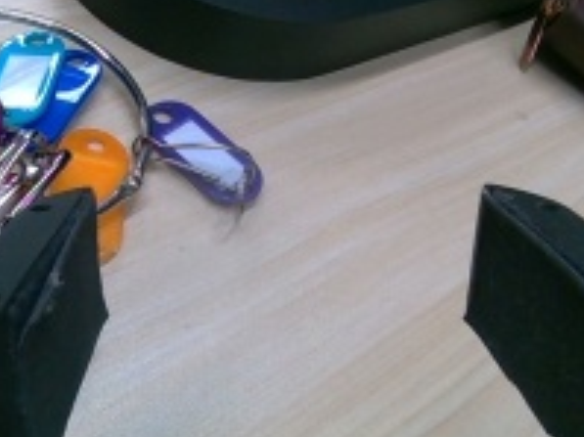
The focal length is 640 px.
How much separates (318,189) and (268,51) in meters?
0.054

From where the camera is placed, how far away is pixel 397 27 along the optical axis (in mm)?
262

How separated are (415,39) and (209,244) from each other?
14.9cm

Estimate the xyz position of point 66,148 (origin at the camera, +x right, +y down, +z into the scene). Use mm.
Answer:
(-69, -21, 187)

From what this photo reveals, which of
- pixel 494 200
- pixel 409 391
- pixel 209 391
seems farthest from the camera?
pixel 409 391

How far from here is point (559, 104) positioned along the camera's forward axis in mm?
302

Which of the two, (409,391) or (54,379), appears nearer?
(54,379)

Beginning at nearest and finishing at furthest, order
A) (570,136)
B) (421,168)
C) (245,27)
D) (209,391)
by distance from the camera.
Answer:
(209,391), (245,27), (421,168), (570,136)

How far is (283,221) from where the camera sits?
0.205 meters

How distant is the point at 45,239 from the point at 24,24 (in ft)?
0.530

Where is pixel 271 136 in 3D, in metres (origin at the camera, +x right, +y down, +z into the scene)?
(-0.008, -0.029, 0.225)

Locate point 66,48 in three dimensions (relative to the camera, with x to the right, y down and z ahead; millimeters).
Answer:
(-77, -58, 209)

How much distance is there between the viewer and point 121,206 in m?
0.184

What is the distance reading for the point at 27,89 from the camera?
18.9 cm

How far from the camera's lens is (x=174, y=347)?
0.550 ft

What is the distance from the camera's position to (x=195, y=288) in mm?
180

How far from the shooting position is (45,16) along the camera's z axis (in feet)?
0.719

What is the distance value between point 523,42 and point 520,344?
0.872 feet

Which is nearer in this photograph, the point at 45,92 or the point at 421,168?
the point at 45,92

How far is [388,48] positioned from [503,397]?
14.7 cm

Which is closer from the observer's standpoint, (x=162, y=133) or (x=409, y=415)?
(x=409, y=415)

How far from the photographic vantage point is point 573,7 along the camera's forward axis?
0.303 metres
